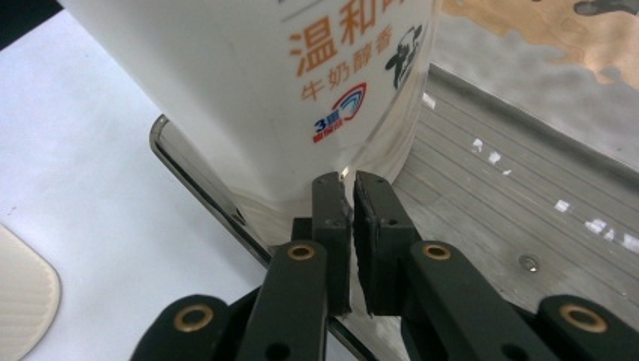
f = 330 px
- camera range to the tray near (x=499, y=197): 6 inches
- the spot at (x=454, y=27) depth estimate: 7 inches
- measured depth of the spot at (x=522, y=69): 6 inches
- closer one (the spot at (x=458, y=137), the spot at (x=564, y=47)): the spot at (x=564, y=47)
